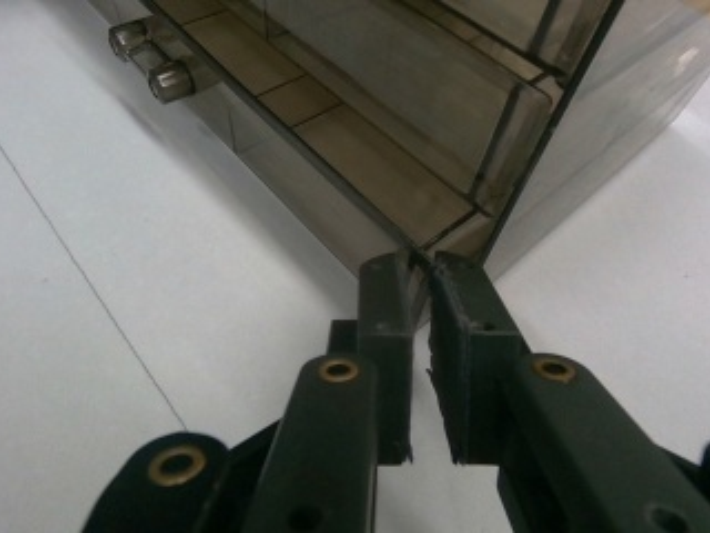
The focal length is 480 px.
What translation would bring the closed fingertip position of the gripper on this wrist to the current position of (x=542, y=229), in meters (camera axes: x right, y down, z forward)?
(0.037, -0.016, 0.013)

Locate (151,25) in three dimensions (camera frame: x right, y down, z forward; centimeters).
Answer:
(-6.3, -7.5, 15.2)

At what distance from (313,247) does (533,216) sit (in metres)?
0.06

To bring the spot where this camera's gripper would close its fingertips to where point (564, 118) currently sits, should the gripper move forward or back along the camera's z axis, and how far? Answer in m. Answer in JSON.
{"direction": "back", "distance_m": 0.037}

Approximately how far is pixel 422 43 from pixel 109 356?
9.9 centimetres

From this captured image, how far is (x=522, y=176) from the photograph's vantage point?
3.31 inches

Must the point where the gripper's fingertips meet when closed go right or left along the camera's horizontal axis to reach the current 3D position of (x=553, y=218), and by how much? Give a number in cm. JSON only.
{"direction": "right", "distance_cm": 3.9}

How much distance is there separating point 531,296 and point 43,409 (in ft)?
0.41

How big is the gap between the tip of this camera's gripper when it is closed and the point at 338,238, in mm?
24

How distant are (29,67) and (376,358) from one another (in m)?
0.18

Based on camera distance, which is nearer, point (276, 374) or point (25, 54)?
point (276, 374)

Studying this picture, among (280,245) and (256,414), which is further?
(280,245)

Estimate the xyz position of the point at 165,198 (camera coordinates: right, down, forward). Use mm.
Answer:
(-56, -20, 145)

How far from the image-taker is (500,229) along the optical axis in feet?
0.28

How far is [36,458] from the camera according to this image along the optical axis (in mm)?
103

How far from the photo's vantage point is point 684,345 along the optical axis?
5.10 inches

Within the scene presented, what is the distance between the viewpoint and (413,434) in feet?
0.36

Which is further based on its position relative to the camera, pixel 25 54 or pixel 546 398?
pixel 25 54

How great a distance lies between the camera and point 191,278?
0.428ft

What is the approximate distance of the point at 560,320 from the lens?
0.13m

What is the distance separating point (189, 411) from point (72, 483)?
26mm

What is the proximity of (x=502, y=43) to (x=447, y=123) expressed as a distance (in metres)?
0.02

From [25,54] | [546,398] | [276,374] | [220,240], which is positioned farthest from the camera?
[25,54]

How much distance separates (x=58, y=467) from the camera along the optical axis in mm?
102

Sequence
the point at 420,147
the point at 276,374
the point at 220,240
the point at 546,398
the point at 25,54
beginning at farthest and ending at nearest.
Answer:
the point at 25,54 > the point at 220,240 > the point at 276,374 > the point at 420,147 > the point at 546,398

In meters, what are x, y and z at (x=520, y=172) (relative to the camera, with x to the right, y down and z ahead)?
(0.030, -0.017, 0.085)

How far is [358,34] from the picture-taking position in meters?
0.10
